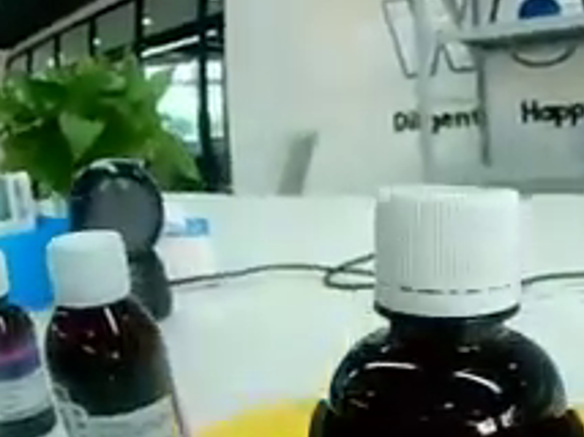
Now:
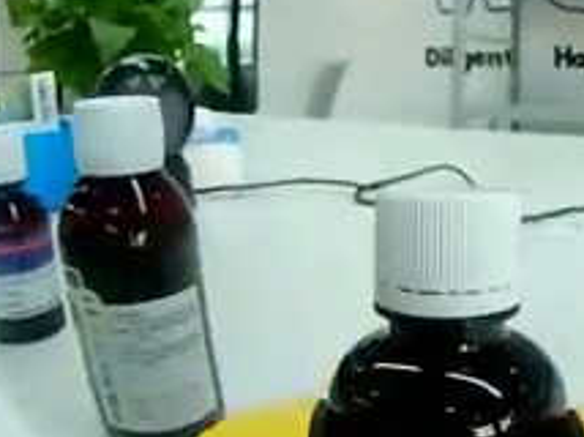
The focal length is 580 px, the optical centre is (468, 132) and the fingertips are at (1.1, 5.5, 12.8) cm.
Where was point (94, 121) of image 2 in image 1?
[65, 259]
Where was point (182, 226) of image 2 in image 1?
[151, 344]
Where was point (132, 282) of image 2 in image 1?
[112, 397]
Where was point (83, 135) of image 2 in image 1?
[57, 269]
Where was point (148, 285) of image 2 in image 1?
[127, 398]
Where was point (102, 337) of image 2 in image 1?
out of view
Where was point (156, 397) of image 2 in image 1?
out of view
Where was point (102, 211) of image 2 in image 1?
[80, 334]
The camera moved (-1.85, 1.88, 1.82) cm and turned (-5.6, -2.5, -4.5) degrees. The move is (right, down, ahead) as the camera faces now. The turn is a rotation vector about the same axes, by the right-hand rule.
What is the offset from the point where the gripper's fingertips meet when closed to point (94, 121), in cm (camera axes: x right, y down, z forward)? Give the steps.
In image 1: (65, 259)
Lens distortion: too large to triangulate
Depth ≈ 14.5 cm
Right of the camera ≈ -11.0 cm
Down from the camera ≈ -0.3 cm
From the fingertips = (right, down, depth) − fingertips = (-11.0, -0.3, 14.5) − (1.1, 5.5, 12.8) = (-12.1, -5.8, 1.7) cm
Between the fingers? no
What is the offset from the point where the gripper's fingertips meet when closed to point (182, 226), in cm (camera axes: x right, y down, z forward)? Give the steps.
In image 1: (151, 344)
Lens distortion: too large to triangulate
Depth ≈ 15.9 cm
Right of the camera ≈ -8.7 cm
Down from the camera ≈ 2.8 cm
From the fingertips = (right, down, depth) − fingertips = (-8.7, 2.8, 15.9) − (1.1, 5.5, 12.8) = (-9.8, -2.7, 3.1) cm
Between the fingers? no
